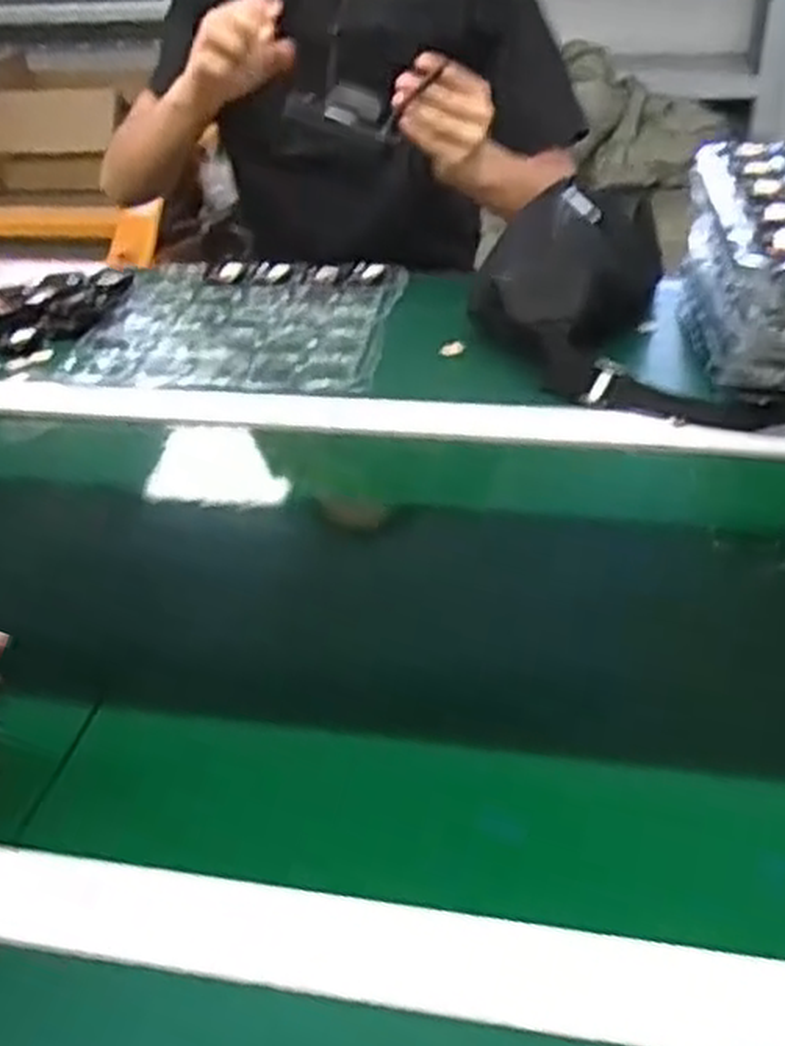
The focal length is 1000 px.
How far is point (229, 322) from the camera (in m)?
0.91
